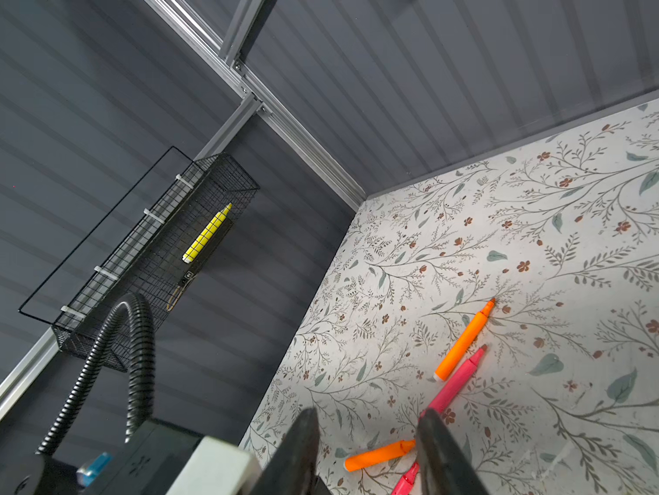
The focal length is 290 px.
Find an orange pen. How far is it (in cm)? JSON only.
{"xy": [464, 341], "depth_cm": 37.1}
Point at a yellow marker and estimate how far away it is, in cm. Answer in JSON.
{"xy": [207, 235], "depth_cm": 51.4}
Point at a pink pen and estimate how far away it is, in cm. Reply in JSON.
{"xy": [457, 382], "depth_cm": 35.0}
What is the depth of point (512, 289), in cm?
37.8
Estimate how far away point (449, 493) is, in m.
0.061
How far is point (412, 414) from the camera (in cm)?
38.0
